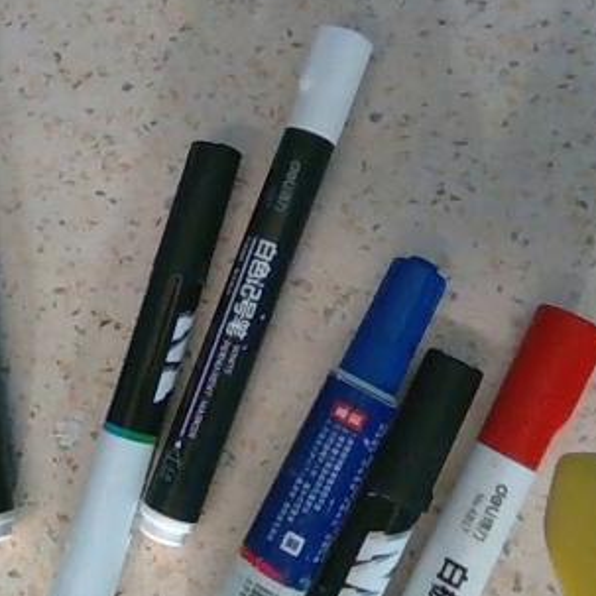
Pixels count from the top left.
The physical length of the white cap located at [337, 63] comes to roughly 30 mm.
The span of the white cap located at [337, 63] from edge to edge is 15 mm.
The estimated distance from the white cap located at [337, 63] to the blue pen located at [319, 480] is 108 mm.
